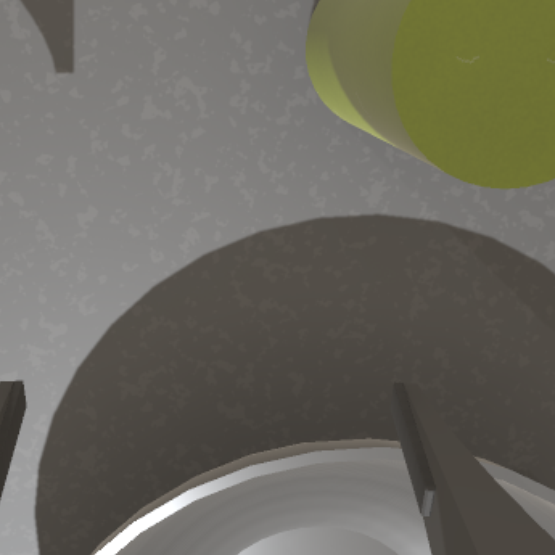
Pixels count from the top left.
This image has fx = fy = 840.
**Question:** Tell the distance of the fingers tips to the cylinder.
**Answer:** 3.0 inches.

**Question:** Ignoring left-right and up-down, how far ahead of the fingers along the gripper's pointing direction is the spot at pixel (362, 341)?
**Answer:** 2.6 inches.

**Question:** Tell me how to nudge the arm so it's aiming right at the spot at pixel (65, 544).
**Answer:** Left by 1.5 inches and down by 3.7 inches.

**Question:** Please check if the fingers are aligned to the spot at pixel (362, 341) within 0.9 inches. Write 1 for yes and 0 for no.
**Answer:** 0

**Question:** How far is it, along the gripper's heading, from the fingertips to the spot at pixel (65, 544)?
**Answer:** 1.8 inches.

